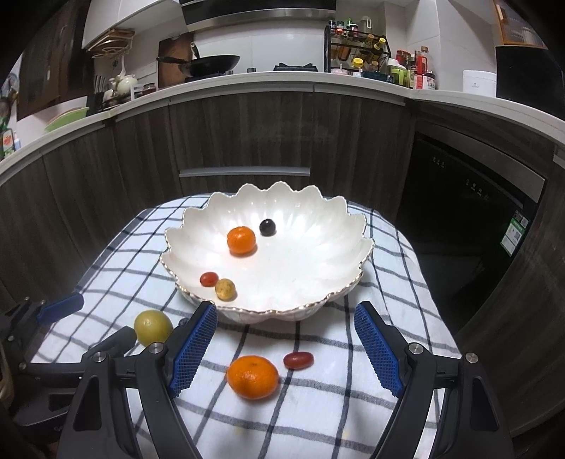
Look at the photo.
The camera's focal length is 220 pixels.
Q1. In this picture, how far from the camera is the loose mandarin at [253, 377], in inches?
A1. Approximately 6.2 in.

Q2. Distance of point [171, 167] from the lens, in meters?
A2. About 0.843 m from the camera.

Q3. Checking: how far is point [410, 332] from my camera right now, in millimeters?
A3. Approximately 212 mm.

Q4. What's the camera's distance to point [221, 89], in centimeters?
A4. That's 63.9 cm.

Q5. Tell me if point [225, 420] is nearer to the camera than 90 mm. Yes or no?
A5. No

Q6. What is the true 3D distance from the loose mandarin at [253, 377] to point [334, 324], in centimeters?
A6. My estimate is 11.7 cm.

